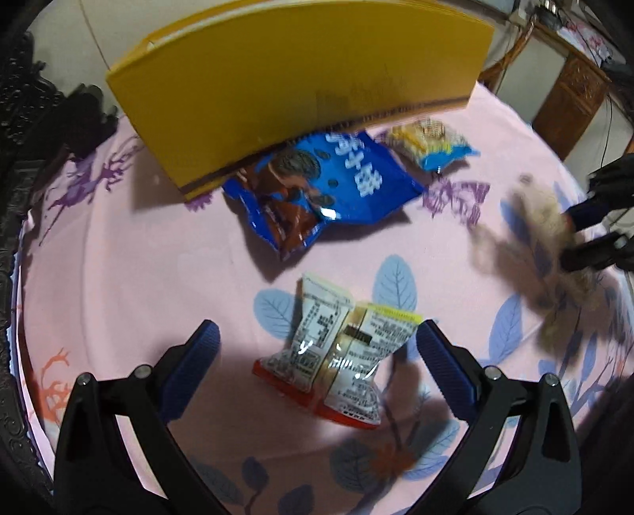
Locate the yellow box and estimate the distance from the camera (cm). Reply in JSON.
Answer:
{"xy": [285, 90], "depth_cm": 13.1}

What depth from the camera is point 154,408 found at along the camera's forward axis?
0.048m

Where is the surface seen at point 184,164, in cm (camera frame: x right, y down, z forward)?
(-9.1, -6.1, 14.2)

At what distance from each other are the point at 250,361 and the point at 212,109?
5.90 inches

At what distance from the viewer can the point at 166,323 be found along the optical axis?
13.4 centimetres

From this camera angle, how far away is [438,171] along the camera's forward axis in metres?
0.175

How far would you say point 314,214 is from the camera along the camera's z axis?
0.128 m

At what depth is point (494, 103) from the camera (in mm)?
227

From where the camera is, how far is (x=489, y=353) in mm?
115

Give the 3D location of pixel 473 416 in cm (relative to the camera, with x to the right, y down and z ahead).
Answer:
(5.1, 5.3, 5.3)

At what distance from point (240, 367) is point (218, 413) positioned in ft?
0.111

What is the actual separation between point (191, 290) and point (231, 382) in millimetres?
64

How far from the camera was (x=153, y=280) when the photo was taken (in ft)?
0.482

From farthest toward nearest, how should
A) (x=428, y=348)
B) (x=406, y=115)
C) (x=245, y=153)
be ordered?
(x=406, y=115) → (x=245, y=153) → (x=428, y=348)

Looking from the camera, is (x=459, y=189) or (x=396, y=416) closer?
(x=396, y=416)

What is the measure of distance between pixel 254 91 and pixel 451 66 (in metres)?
0.186

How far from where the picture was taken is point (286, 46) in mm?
102

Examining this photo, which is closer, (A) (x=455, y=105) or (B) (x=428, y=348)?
(B) (x=428, y=348)
